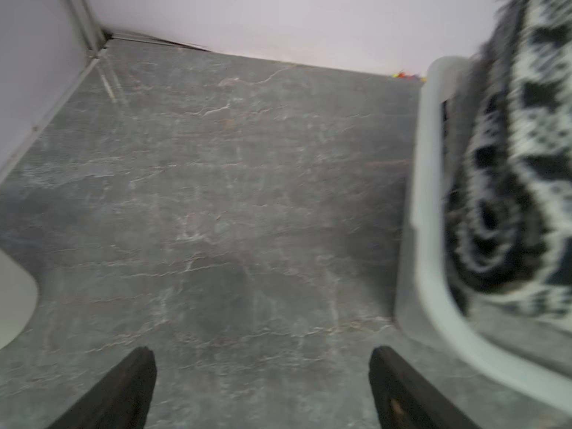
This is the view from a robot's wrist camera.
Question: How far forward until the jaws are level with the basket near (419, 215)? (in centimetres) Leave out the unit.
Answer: 7.0

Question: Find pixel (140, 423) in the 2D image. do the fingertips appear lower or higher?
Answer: higher

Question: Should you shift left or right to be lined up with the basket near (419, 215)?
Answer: right

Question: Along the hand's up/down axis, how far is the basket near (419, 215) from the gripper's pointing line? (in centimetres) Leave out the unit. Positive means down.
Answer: -2.3

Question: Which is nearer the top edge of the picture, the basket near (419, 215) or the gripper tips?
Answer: the basket near (419, 215)

